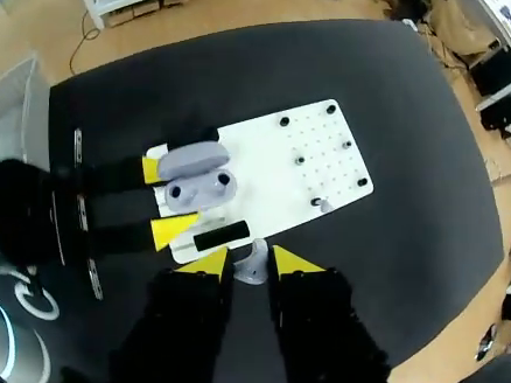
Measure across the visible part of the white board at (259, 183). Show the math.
Physical size ~ 16.0 cm
Edges: (238, 123), (277, 233)
Size in pixels = sqrt((277 - 238)**2 + (233 - 123)**2) = 117 px
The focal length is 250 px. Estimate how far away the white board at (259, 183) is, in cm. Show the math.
Distance from the camera = focal length * physical size / size in pixels = 250 * 16.0 / 117 = 34.2 cm
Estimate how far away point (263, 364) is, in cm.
25.8
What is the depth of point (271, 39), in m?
0.41
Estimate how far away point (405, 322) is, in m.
0.29
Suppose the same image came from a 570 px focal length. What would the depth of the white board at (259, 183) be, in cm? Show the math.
Distance from the camera = focal length * physical size / size in pixels = 570 * 16.0 / 117 = 77.9 cm
